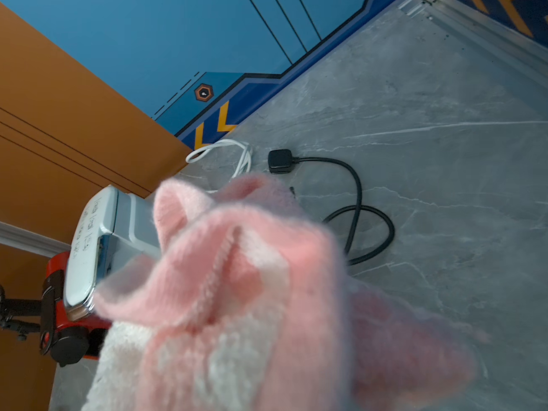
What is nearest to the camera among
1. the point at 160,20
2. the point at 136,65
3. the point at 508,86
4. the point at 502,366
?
the point at 502,366

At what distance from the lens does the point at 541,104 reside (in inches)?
16.16

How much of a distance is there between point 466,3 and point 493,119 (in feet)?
0.859

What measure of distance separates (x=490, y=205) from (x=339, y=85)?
0.311 metres

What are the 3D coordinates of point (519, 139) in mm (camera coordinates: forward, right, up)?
(406, 288, 77)

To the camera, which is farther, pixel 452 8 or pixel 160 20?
pixel 452 8

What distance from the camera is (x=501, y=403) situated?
13.08 inches

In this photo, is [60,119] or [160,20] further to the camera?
[60,119]

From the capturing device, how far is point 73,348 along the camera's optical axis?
443 millimetres

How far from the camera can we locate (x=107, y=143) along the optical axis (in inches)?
25.27

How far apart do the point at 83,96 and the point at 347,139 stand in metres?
0.553

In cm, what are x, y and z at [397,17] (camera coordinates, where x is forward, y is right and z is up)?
(56.7, 22.6, 33.3)

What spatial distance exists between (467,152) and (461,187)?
0.048m

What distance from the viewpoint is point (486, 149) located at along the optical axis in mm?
417

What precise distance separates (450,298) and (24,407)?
3.185 ft

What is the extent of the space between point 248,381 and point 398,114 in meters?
0.507

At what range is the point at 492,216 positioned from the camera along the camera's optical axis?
38.8 centimetres

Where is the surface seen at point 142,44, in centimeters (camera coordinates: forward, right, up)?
(50.4, -26.4, 30.1)

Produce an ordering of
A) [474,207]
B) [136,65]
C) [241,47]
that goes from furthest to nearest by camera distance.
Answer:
1. [241,47]
2. [136,65]
3. [474,207]

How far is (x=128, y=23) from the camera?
1.537ft

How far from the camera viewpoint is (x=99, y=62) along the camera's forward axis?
497mm

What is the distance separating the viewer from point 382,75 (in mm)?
536

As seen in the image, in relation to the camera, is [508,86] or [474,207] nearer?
[474,207]
